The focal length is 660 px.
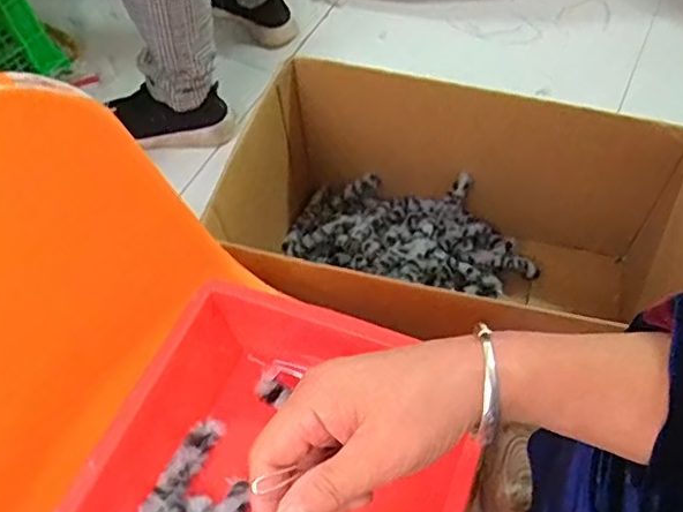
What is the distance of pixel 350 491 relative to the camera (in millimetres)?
306

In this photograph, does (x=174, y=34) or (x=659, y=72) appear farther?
(x=659, y=72)

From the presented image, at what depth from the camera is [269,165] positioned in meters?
0.864

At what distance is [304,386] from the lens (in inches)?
12.64

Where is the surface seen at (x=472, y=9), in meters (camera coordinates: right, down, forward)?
(0.250, -0.470, 1.236)

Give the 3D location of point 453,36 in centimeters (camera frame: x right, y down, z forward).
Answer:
(21.6, -42.2, 124.7)

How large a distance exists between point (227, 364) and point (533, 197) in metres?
0.546

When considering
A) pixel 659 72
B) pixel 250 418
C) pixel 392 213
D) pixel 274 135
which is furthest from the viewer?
pixel 659 72

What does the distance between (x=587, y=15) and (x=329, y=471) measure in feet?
3.737

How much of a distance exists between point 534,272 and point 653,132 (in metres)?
0.255

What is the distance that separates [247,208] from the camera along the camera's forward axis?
81.5 centimetres

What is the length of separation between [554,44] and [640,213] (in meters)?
0.484

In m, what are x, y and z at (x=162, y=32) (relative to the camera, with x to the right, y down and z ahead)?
(-0.235, -0.297, 0.920)

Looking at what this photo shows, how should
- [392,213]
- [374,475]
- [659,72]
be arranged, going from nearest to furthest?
[374,475], [392,213], [659,72]

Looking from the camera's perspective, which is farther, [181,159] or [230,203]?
[181,159]

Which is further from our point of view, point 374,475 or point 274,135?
point 274,135

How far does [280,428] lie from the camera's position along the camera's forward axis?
318mm

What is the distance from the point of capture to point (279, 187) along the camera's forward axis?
0.914 m

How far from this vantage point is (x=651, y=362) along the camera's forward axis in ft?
1.075

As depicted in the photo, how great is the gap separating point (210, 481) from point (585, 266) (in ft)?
2.129

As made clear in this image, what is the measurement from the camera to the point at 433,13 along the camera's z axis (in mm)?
1243

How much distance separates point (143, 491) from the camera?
0.523m

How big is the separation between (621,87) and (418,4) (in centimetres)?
42.0
